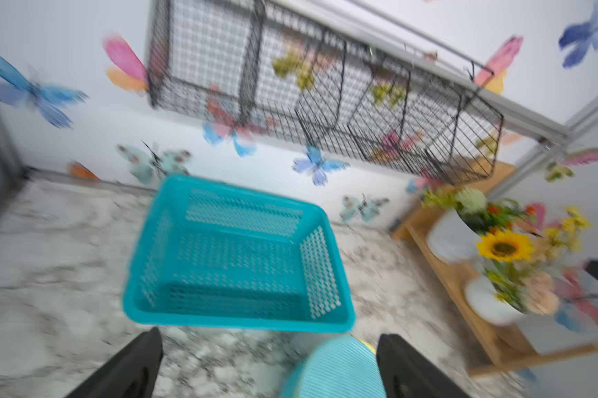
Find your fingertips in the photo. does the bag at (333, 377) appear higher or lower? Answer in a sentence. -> In the photo, the bag at (333, 377) appears lower than the fingertips.
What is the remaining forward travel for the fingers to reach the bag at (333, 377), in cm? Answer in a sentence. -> The approach-axis offset between the TCP and the bag at (333, 377) is 12.5 centimeters.
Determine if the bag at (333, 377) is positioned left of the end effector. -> no
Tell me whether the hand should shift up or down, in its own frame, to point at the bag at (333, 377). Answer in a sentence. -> In the gripper's own frame, pointing straight at the bag at (333, 377) requires the gripper to move down.
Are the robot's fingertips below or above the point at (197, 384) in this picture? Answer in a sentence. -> In the picture, the robot's fingertips are above the point at (197, 384).
